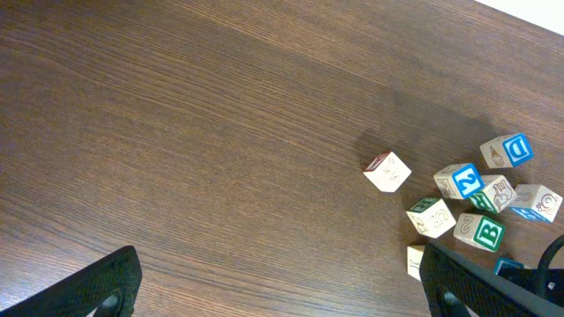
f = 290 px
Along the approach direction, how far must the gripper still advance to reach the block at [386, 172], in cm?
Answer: 18.7cm
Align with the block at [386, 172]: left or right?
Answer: right
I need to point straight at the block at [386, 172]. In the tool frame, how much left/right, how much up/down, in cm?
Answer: right 10.7cm, down 6.8cm
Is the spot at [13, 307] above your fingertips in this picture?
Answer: no
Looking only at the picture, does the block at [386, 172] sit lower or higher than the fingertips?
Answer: higher
